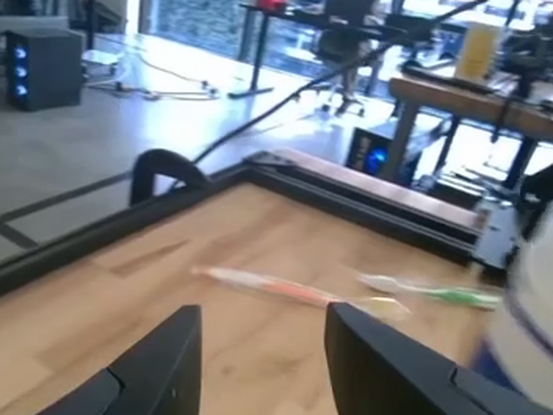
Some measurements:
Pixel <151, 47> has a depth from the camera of 5.15 m.
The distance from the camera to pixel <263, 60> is 4.72 m.
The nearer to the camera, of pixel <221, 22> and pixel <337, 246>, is pixel <337, 246>.
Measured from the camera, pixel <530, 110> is 1.62 m away.
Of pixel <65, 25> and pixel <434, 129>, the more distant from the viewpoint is pixel <65, 25>.
